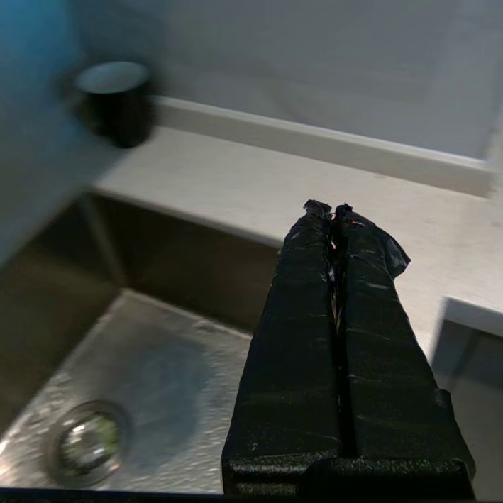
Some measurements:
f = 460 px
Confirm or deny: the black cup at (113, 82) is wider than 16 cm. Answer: nope
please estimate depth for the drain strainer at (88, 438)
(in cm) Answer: Depth: 62.6 cm.
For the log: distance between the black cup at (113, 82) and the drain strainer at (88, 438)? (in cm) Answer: It comes to 49.2 cm.
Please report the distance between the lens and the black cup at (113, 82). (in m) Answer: The depth is 0.645 m.
